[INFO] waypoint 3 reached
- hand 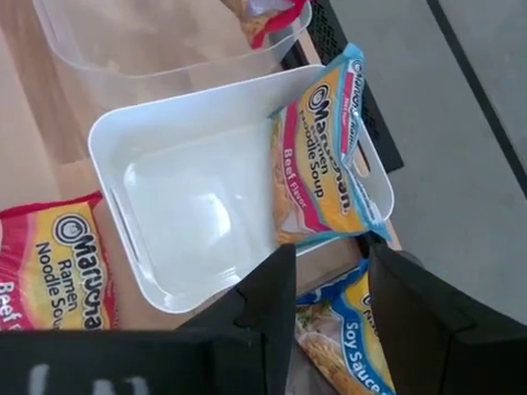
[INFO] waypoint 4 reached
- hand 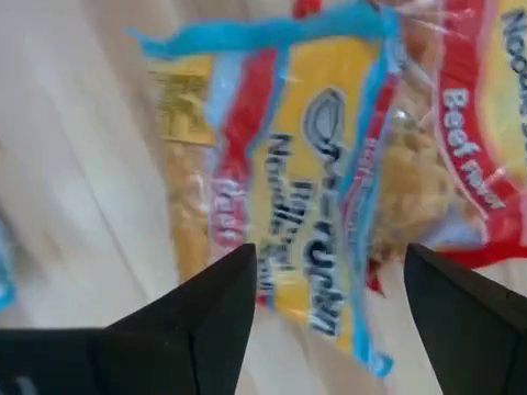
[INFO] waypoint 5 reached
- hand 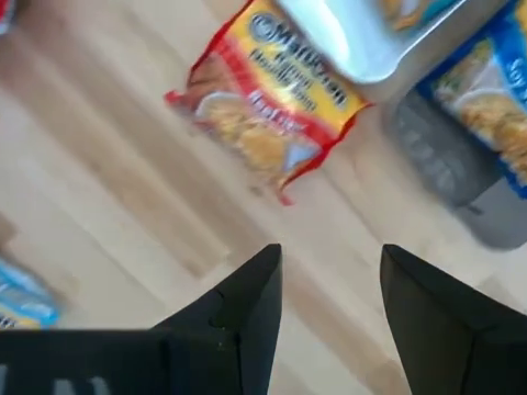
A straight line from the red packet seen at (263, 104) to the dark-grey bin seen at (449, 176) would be eighteen centimetres long.
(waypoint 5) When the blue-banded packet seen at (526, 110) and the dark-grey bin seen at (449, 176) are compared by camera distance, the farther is the dark-grey bin.
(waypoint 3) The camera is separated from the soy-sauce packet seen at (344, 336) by twenty-eight centimetres.
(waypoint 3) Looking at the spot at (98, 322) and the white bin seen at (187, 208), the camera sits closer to the spot at (98, 322).
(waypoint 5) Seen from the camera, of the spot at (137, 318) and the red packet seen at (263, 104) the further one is the spot at (137, 318).
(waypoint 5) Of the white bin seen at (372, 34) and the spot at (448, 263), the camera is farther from the spot at (448, 263).
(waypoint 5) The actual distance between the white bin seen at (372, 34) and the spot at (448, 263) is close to twenty-two centimetres.
